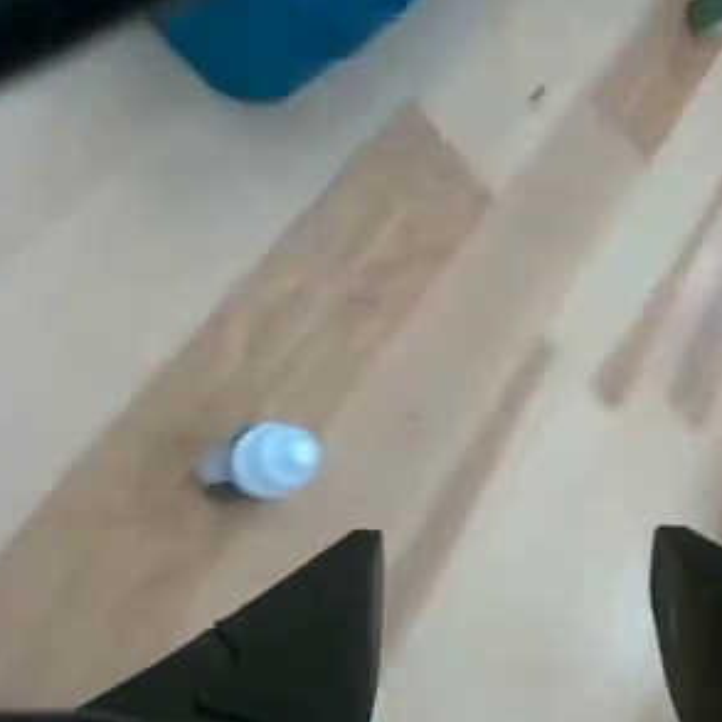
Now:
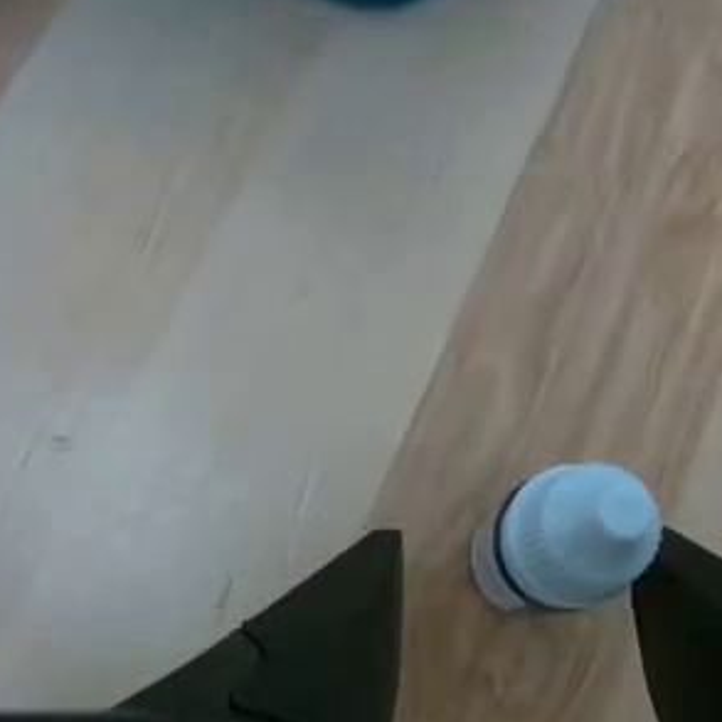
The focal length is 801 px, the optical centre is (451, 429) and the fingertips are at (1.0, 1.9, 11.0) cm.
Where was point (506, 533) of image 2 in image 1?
[237, 448]
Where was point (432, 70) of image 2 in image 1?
[254, 153]
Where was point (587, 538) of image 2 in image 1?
[283, 461]
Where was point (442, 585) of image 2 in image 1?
[163, 453]
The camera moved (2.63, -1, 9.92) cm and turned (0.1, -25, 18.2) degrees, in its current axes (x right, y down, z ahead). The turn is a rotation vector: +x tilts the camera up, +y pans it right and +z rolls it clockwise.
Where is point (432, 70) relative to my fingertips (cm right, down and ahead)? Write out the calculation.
Same point in image 1: (254, 153)
Lens distortion: small
Corrected for the turn = (254, 153) rotated by (-0.1, 25, -18.2) degrees = (529, 182)
Parallax in y = 182 − 70 = 112 px
Pixels from centre = 182 − 429 = -247 px
Depth = (focal length × move down − pixels from centre × move ahead) ÷ parallax = (801 × (-1) − (-247) × 9.92) ÷ 112 = (-801 − (-2450.24)) ÷ 112 = 1649.24 ÷ 112 = 14.7 cm
Right of the camera = (x − centre x) × depth ÷ focal length = (432 − 451) × 14.7 ÷ 801 = -0.3 cm
Down from the camera = (y − centre y) × depth ÷ focal length = (70 − 429) × 14.7 ÷ 801 = -6.6 cm
Offset = (right, down, depth) − fingertips = (-0.3, -6.6, 14.7) − (1.0, 1.9, 11.0) = (-1.3, -8.5, 3.7) cm
Between the fingers? no
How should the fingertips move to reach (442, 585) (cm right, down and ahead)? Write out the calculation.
Same point in image 1: (163, 453)
Lens distortion: small
Corrected for the turn = (163, 453) rotated by (-0.1, 25, -18.2) degrees = (539, 483)
Parallax in y = 483 − 585 = -102 px
Pixels from centre = 483 − 429 = 54 px
Depth = (focal length × move down − pixels from centre × move ahead) ÷ parallax = (801 × (-1) − 54 × 9.92) ÷ (-102) = (-801 − 535.68) ÷ (-102) = -1336.68 ÷ (-102) = 13.1 cm
Right of the camera = (x − centre x) × depth ÷ focal length = (442 − 451) × 13.1 ÷ 801 = -0.1 cm
Down from the camera = (y − centre y) × depth ÷ focal length = (585 − 429) × 13.1 ÷ 801 = 2.6 cm
Offset = (right, down, depth) − fingertips = (-0.1, 2.6, 13.1) − (1.0, 1.9, 11.0) = (-1.1, 0.7, 2.1) cm
Between the fingers? no
